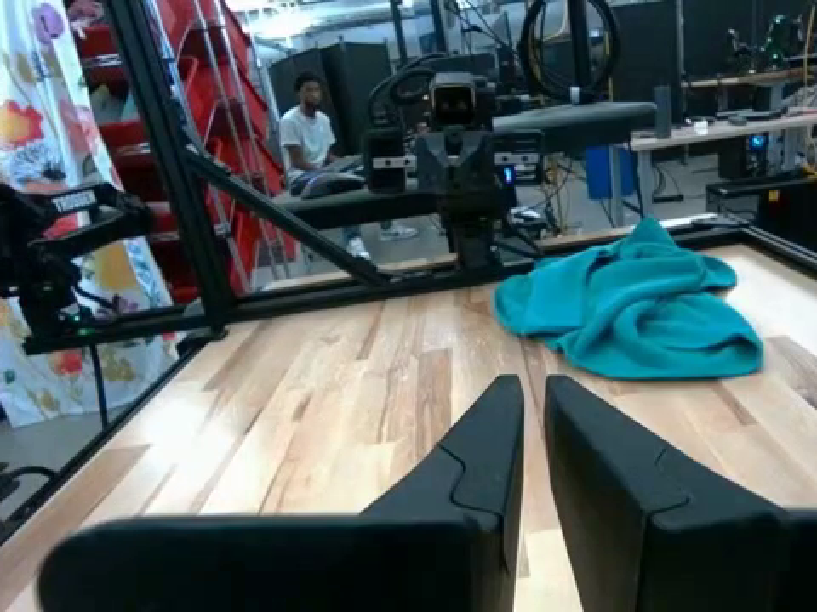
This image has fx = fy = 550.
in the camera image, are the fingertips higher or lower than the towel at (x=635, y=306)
lower
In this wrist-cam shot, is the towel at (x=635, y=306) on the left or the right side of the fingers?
right
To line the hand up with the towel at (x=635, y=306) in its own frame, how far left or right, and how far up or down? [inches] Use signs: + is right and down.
4.9, 4.9
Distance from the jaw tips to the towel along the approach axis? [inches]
15.3
